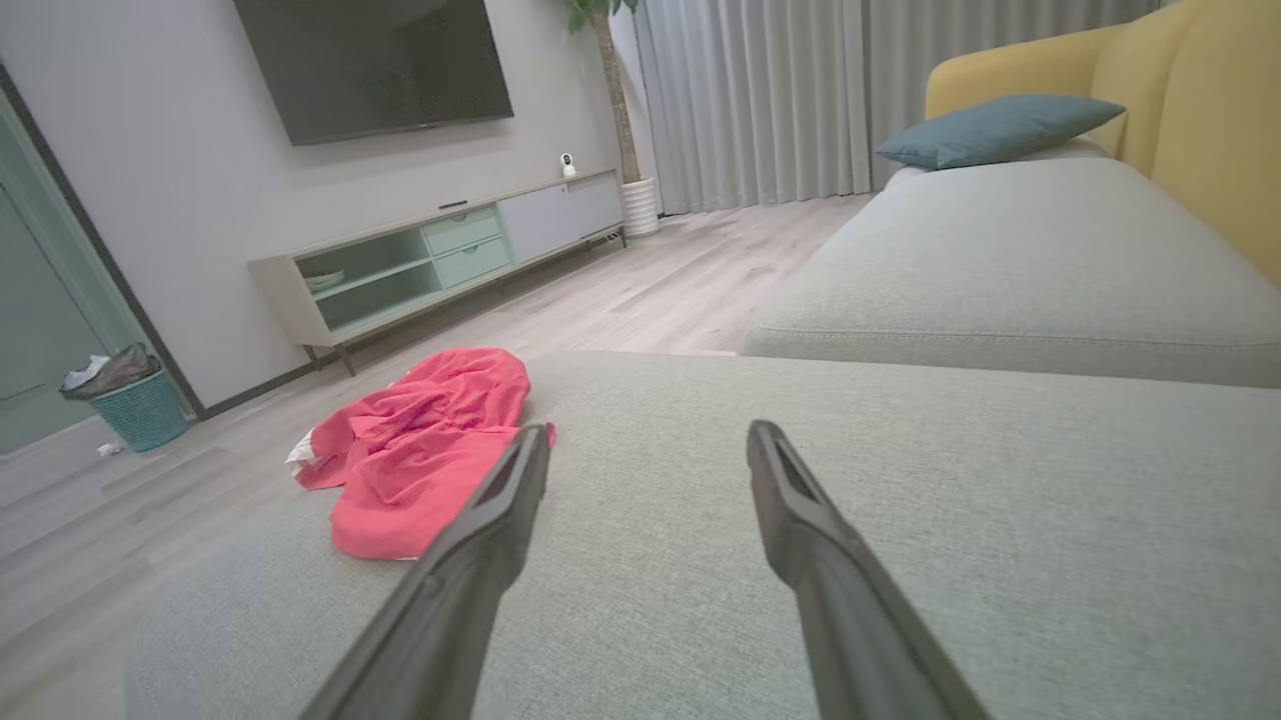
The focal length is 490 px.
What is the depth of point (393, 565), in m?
0.306
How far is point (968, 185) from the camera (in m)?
1.027
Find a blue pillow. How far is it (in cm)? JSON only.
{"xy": [989, 133], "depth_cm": 128.7}
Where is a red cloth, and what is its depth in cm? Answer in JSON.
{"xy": [415, 441], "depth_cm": 37.0}
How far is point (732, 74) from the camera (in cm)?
340.3
